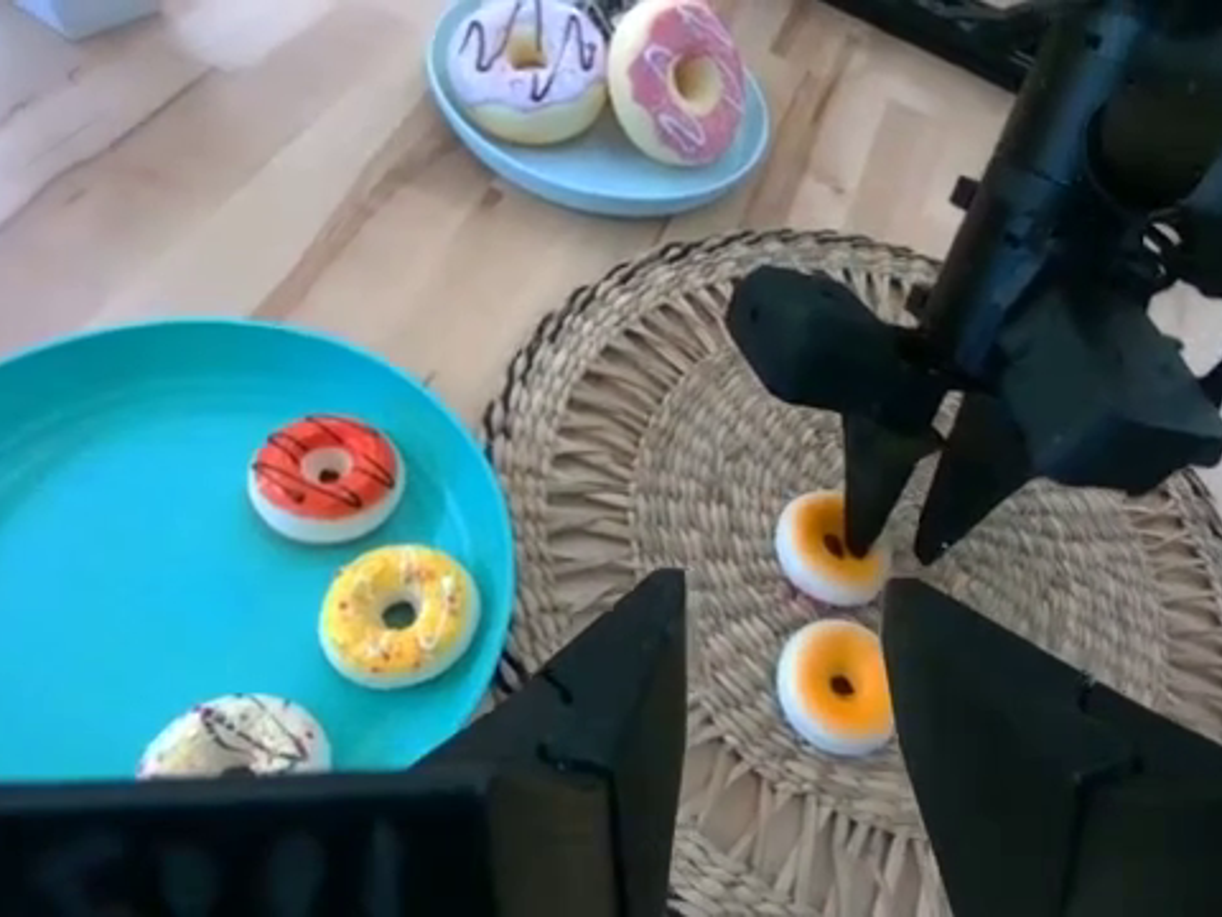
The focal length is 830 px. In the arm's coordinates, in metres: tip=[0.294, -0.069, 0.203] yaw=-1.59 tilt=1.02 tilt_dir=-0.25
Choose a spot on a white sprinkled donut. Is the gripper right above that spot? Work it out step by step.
White sprinkled donut: at (235, 742)
Going straight down, the gripper lands at: (543, 871)
Offset right in the picture ≈ -0.093 m
Offset up in the picture ≈ 0.025 m
Picture right, in the arm's axes = (cos(yaw), sin(yaw)) = (cos(-1.59), sin(-1.59)) = (-0.019, -1.000)
Picture up, in the arm's axes = (-sin(yaw), cos(yaw)) = (1.000, -0.019)
Move = offset right × picture right + offset up × picture up = -0.093 × (-0.019, -1.000) + 0.025 × (1.000, -0.019) = (0.027, 0.093) m
Goal = tip + move = (0.294, -0.069) + (0.027, 0.093) = (0.321, 0.024) m
Length of the move = √(0.027² + 0.093²) = 0.097 m
Lined up (within 0.02 m)? 0.097 ≥ 0.02, so no
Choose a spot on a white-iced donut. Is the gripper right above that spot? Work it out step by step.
White-iced donut: at (528, 52)
Going straight down, the gripper lands at: (543, 871)
Offset right in the picture ≈ -0.063 m
Offset up in the picture ≈ 0.359 m
Picture right, in the arm's axes = (cos(yaw), sin(yaw)) = (cos(-1.59), sin(-1.59)) = (-0.019, -1.000)
Picture up, in the arm's axes = (-sin(yaw), cos(yaw)) = (1.000, -0.019)
Move = offset right × picture right + offset up × picture up = -0.063 × (-0.019, -1.000) + 0.359 × (1.000, -0.019) = (0.360, 0.056) m
Goal = tip + move = (0.294, -0.069) + (0.360, 0.056) = (0.654, -0.013) m
Length of the move = √(0.360² + 0.056²) = 0.364 m
Lined up (within 0.02 m)? 0.364 ≥ 0.02, so no
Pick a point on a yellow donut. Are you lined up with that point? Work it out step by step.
Yellow donut: at (398, 612)
Going straight down, the gripper lands at: (543, 871)
Offset right in the picture ≈ -0.059 m
Offset up in the picture ≈ 0.075 m
Picture right, in the arm's axes = (cos(yaw), sin(yaw)) = (cos(-1.59), sin(-1.59)) = (-0.019, -1.000)
Picture up, in the arm's axes = (-sin(yaw), cos(yaw)) = (1.000, -0.019)
Move = offset right × picture right + offset up × picture up = -0.059 × (-0.019, -1.000) + 0.075 × (1.000, -0.019) = (0.076, 0.058) m
Goal = tip + move = (0.294, -0.069) + (0.076, 0.058) = (0.370, -0.011) m
Length of the move = √(0.076² + 0.058²) = 0.096 m
Lined up (within 0.02 m)? 0.096 ≥ 0.02, so no
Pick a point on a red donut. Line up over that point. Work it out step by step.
Red donut: at (324, 477)
Going straight down, the gripper lands at: (543, 871)
Offset right in the picture ≈ -0.092 m
Offset up in the picture ≈ 0.115 m
Picture right, in the arm's axes = (cos(yaw), sin(yaw)) = (cos(-1.59), sin(-1.59)) = (-0.019, -1.000)
Picture up, in the arm's axes = (-sin(yaw), cos(yaw)) = (1.000, -0.019)
Move = offset right × picture right + offset up × picture up = -0.092 × (-0.019, -1.000) + 0.115 × (1.000, -0.019) = (0.117, 0.090) m
Goal = tip + move = (0.294, -0.069) + (0.117, 0.090) = (0.411, 0.021) m
Length of the move = √(0.117² + 0.090²) = 0.148 m
Lined up before the move (within 0.02 m)? 0.148 ≥ 0.02, so no
